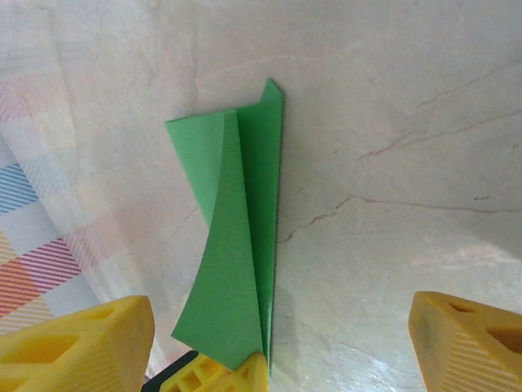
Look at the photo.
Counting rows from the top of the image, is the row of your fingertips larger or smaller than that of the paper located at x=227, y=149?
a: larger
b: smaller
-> a
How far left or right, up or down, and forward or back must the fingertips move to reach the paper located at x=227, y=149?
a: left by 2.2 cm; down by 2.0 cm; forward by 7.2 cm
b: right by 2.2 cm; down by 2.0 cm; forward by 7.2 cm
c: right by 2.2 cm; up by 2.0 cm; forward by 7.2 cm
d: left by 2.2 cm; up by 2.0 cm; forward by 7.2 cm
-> d
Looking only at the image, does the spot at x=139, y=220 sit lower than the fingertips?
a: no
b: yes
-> a
